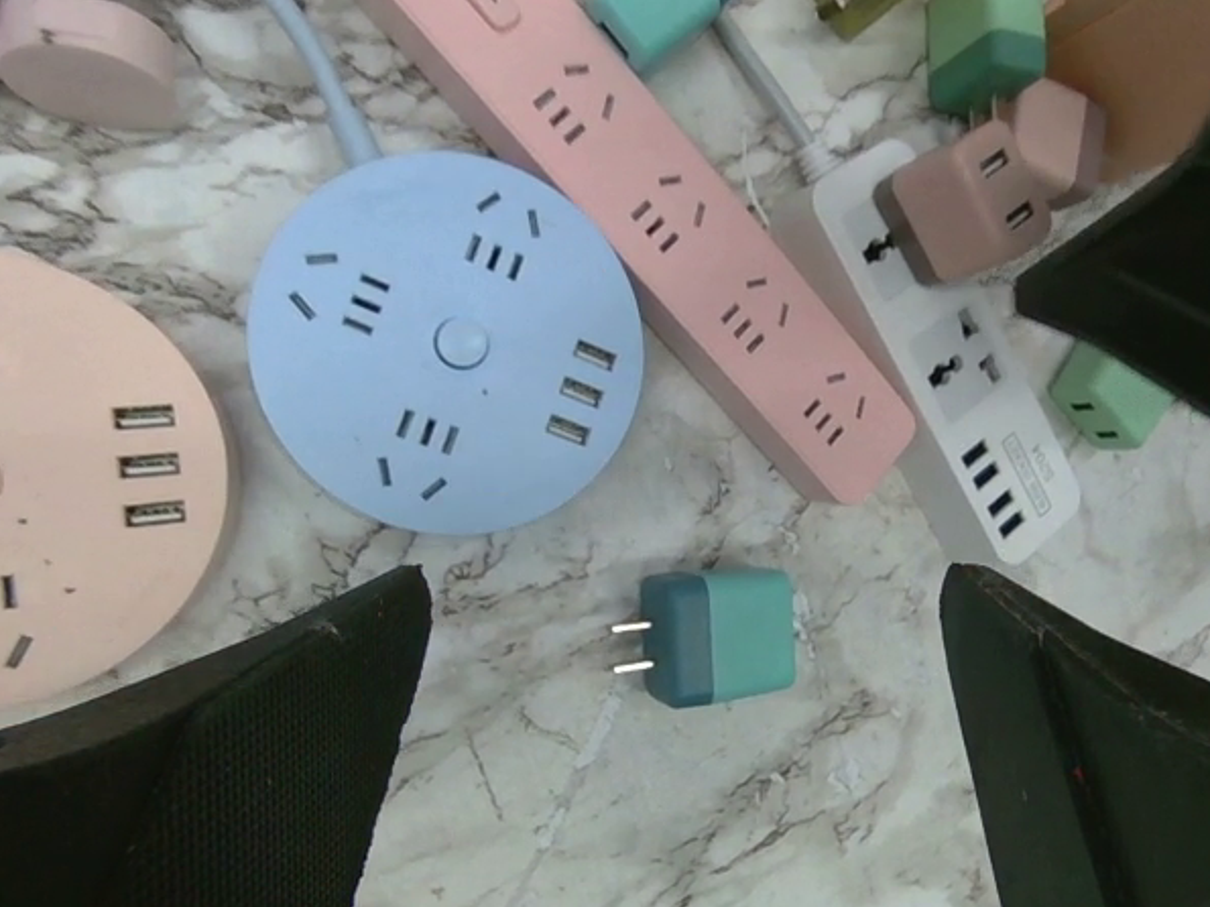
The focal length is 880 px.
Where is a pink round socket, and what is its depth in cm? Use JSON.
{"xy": [1, 464], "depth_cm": 20.2}
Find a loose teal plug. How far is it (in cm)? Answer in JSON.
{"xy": [722, 637], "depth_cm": 28.1}
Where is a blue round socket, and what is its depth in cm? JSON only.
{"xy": [444, 342], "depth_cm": 24.4}
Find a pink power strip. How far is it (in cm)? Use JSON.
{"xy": [672, 220], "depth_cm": 27.4}
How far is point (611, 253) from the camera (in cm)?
26.5
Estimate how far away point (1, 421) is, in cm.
20.2
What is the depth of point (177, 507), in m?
0.218
